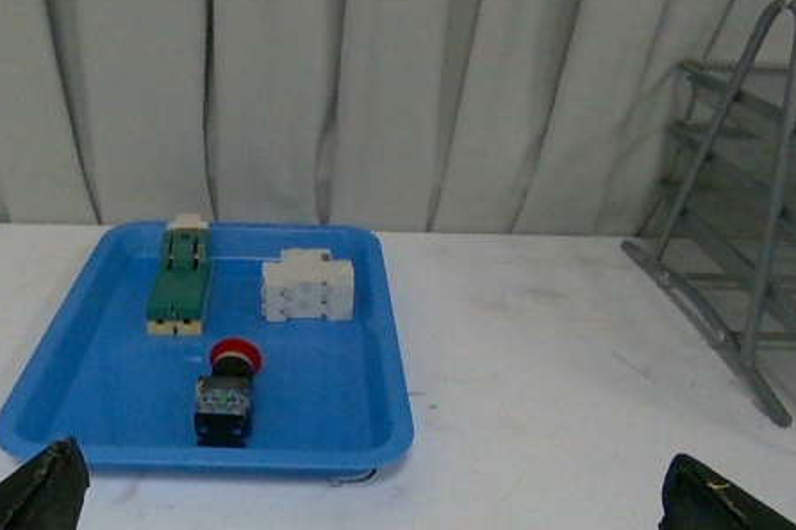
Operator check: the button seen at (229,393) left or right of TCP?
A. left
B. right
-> A. left
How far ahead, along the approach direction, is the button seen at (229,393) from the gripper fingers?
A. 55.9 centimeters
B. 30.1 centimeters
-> B. 30.1 centimeters
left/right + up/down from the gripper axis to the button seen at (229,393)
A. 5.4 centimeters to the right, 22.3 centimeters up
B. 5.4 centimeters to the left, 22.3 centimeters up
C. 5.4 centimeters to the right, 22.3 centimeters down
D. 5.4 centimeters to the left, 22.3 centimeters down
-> D. 5.4 centimeters to the left, 22.3 centimeters down
